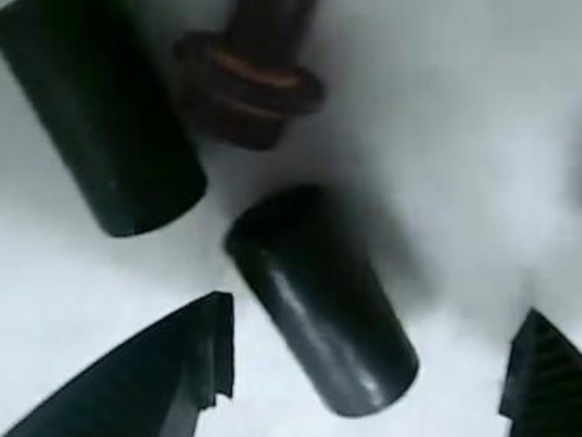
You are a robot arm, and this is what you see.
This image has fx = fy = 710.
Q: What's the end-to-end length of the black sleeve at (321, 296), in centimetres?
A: Around 3.9 centimetres, longest side.
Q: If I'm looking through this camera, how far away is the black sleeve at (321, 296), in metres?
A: It's roughly 0.110 metres from the lens.
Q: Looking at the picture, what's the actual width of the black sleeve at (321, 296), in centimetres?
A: I'd put it at 1.9 centimetres.
